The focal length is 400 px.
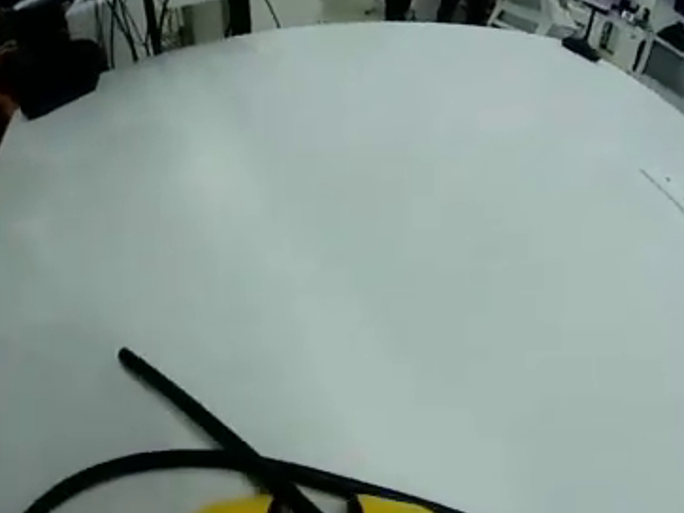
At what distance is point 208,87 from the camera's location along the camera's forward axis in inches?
13.50

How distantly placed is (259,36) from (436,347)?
490 millimetres

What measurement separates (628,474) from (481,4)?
354.0 cm

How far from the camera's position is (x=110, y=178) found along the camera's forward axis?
237 mm

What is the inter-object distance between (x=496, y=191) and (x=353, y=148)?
0.099 metres

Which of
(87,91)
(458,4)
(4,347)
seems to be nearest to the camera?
(4,347)

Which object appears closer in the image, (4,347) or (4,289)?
(4,347)

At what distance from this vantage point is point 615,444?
130 mm

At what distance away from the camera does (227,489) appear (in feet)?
0.371

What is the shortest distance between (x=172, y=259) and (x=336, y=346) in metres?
0.094

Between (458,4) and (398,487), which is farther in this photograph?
(458,4)

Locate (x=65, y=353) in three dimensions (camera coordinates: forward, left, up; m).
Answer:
(0.144, 0.125, -0.039)

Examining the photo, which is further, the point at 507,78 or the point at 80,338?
the point at 507,78

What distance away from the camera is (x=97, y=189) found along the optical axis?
9.00 inches

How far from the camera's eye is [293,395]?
0.141 meters

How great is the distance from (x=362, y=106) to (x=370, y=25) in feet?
1.104

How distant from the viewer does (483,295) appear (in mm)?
183

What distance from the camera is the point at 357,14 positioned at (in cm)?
379.7

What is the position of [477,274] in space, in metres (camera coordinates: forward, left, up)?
(0.192, -0.068, -0.007)

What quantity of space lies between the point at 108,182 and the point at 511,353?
26.2cm

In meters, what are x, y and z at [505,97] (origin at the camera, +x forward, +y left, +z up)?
(0.380, -0.175, 0.177)

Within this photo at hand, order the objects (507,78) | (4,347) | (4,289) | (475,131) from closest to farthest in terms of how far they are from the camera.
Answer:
(4,347)
(4,289)
(475,131)
(507,78)

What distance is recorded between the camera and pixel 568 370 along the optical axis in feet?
0.509
